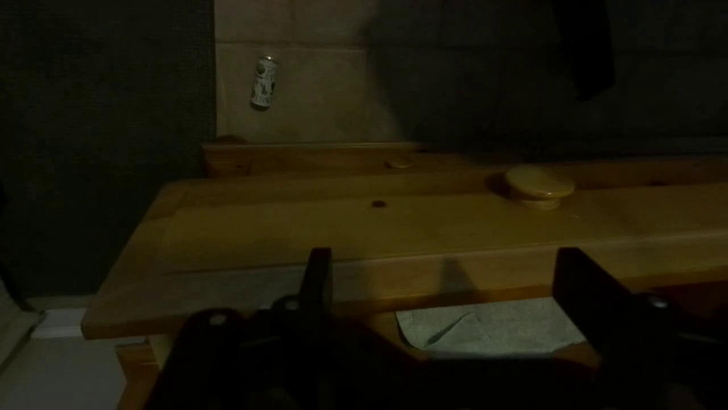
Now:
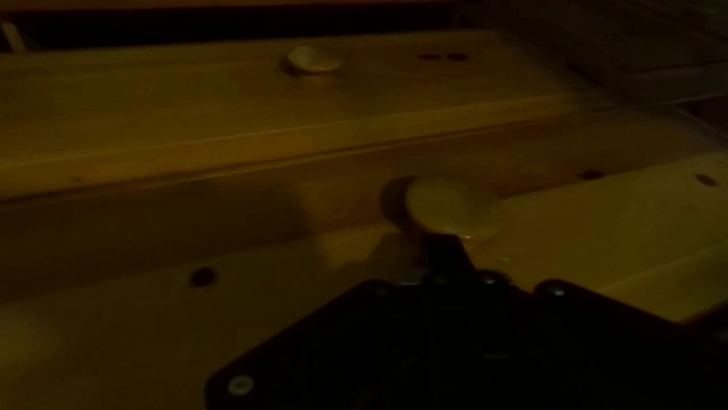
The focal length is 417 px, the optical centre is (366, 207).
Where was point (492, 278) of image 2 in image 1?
on the gripper
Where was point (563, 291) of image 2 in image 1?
on the gripper
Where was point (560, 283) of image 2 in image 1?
on the gripper
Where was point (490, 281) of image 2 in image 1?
on the gripper
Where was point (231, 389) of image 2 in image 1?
on the gripper
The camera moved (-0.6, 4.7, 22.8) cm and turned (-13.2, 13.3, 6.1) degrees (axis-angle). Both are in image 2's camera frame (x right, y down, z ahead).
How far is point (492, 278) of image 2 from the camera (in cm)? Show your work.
Same point in image 1: it moves with the camera, so can't triangulate
Depth ~ 12.8 cm
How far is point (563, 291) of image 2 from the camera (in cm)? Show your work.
Same point in image 1: it moves with the camera, so can't triangulate
Depth ~ 11.8 cm
